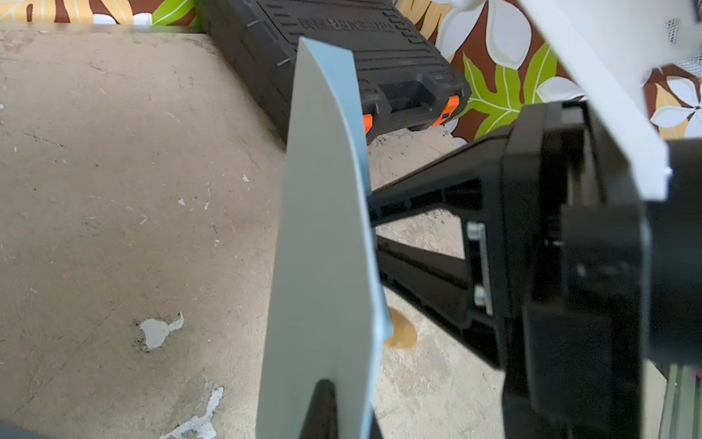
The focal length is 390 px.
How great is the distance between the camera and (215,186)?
0.381m

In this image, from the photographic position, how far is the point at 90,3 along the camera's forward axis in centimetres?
42.9

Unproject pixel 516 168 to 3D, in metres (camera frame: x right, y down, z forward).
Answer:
(0.042, -0.012, 0.099)

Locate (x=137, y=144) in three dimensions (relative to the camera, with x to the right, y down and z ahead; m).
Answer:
(-0.204, -0.068, 0.362)

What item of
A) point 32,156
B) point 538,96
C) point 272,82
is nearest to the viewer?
point 32,156

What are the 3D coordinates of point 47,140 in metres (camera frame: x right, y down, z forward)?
(-0.260, -0.064, 0.322)

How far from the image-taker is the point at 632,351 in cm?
7.7

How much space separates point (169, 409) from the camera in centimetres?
26.7

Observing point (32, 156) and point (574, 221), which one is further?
point (32, 156)

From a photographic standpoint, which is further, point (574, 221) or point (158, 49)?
point (158, 49)

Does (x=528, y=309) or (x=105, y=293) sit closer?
(x=528, y=309)

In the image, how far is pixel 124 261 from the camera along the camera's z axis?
30.2 cm

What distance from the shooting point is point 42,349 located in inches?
9.84

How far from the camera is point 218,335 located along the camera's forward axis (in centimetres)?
30.7

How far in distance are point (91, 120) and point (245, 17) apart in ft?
0.661

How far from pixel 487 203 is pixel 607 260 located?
0.118 feet

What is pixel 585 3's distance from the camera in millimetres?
88

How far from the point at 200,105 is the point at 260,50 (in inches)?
3.58

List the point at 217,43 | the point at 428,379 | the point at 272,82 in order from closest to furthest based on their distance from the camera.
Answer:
the point at 428,379
the point at 272,82
the point at 217,43

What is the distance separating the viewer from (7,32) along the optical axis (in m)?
0.358

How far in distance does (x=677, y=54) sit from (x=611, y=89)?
2.6 centimetres

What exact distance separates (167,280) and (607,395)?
30.1 cm

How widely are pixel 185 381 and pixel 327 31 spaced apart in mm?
419
